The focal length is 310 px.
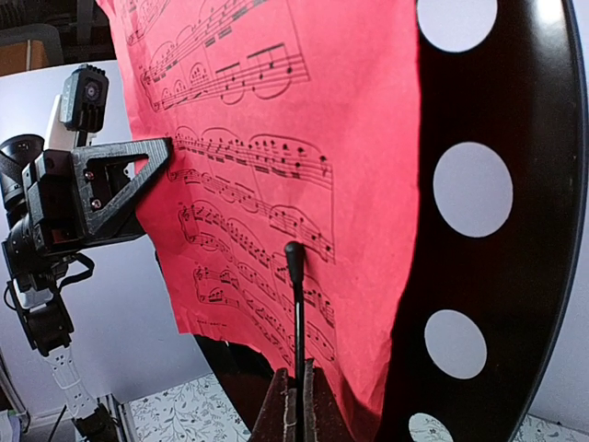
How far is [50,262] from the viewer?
0.21m

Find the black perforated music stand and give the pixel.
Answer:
(497, 277)

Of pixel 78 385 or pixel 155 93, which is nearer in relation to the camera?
pixel 155 93

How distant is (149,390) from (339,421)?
989mm

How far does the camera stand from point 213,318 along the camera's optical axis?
20.8 centimetres

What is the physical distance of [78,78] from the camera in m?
0.18

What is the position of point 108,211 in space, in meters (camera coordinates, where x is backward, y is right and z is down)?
(-0.176, -0.120, -0.005)

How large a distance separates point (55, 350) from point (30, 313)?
81 millimetres

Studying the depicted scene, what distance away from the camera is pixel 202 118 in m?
0.14

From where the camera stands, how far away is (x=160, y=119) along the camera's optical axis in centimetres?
17.7

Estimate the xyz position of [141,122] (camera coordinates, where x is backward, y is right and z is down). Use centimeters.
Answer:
(-18.9, -10.5, -6.6)

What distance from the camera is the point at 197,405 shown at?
702 mm

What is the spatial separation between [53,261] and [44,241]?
0.266 ft

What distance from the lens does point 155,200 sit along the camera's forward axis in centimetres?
18.9

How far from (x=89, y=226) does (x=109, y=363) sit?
796mm

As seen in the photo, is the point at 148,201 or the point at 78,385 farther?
the point at 78,385

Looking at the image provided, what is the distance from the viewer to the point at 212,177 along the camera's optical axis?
0.515ft

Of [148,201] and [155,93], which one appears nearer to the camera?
[155,93]
